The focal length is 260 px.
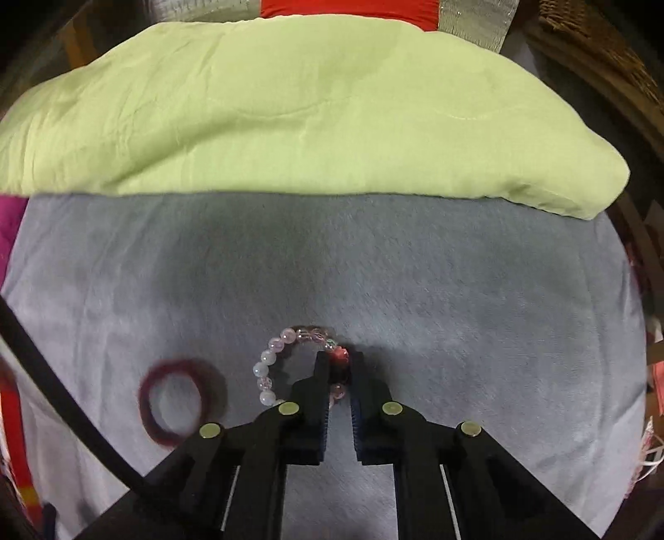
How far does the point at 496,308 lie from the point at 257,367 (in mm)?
147

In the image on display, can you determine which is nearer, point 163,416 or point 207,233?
point 163,416

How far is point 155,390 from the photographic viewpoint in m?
0.111

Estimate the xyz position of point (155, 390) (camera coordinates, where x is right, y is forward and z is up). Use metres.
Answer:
(-0.103, 0.111, -0.055)

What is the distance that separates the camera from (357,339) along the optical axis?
0.130m

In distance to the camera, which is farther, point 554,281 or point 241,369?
point 554,281

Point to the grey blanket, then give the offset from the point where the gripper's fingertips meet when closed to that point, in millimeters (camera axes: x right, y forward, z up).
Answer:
[457,299], offset (72, 13, 33)

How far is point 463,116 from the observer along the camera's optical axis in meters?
0.137

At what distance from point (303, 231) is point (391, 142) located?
8.7 centimetres

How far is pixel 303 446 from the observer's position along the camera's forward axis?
6.5 centimetres

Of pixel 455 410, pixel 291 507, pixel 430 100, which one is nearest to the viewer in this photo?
pixel 291 507

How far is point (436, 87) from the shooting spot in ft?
0.446

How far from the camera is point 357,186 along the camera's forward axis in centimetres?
16.2

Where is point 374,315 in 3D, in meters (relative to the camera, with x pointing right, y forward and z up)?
(0.021, 0.135, -0.012)

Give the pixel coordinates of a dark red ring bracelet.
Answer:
(174,399)

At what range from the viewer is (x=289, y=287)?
139 mm

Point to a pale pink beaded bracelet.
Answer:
(269, 362)

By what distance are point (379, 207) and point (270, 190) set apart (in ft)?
0.248

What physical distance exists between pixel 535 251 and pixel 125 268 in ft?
1.044

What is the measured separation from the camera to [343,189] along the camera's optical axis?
0.163m
